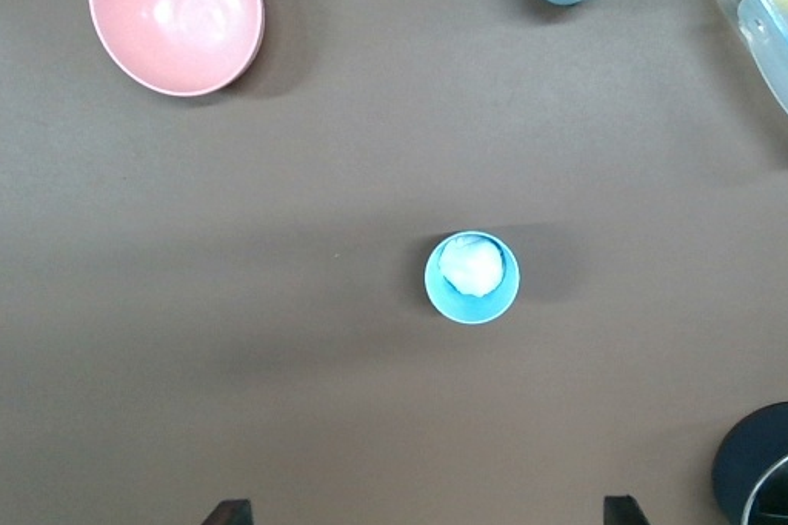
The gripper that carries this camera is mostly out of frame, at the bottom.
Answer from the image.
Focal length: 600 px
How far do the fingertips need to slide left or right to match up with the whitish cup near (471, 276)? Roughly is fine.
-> Right 16 millimeters
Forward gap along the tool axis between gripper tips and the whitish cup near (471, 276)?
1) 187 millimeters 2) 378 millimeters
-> 2
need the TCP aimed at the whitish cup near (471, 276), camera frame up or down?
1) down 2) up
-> 2
